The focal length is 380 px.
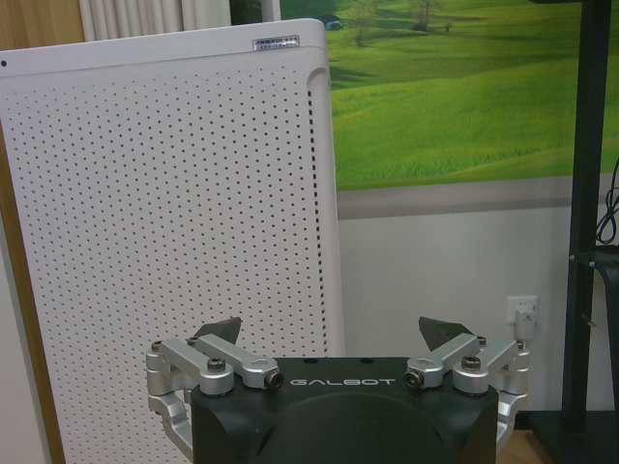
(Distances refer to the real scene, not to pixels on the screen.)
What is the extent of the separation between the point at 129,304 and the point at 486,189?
3.099 ft

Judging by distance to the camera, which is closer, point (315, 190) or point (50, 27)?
point (315, 190)

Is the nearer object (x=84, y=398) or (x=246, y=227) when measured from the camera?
(x=246, y=227)

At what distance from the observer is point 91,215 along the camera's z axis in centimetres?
63.7

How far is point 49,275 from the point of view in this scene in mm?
665

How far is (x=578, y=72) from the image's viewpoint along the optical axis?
2.933 feet

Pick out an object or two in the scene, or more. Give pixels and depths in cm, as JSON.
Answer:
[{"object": "cabinet", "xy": [164, 241], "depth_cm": 63.3}]

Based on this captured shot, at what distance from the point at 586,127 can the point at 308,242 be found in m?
0.763

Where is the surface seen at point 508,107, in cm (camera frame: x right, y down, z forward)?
(53.6, -35.5, 102.4)

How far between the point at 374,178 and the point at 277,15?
519 mm

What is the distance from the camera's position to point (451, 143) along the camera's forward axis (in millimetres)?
1056

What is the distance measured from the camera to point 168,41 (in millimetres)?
573

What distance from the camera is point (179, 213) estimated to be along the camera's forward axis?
2.041 feet

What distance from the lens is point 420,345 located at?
3.850ft

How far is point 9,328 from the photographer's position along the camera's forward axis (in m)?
0.721

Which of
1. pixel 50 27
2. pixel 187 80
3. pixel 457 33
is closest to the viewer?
pixel 187 80

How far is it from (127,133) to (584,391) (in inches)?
49.02

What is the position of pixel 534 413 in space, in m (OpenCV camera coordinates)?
(0.673, 0.527, 1.137)
